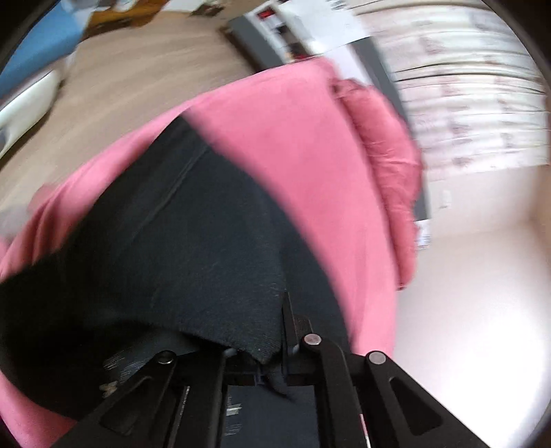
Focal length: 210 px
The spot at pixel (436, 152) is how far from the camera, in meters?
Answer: The camera is 1.374 m from the spot at pixel (436, 152).
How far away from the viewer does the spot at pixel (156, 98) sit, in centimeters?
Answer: Depth: 59.2 cm.
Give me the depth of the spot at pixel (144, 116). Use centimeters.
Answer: Approximately 56.0 cm.
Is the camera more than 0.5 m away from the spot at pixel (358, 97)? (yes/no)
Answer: yes
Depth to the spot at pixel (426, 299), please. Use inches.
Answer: It's roughly 72.7 in from the lens.
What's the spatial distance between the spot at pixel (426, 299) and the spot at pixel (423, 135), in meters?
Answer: About 1.727 m apart.
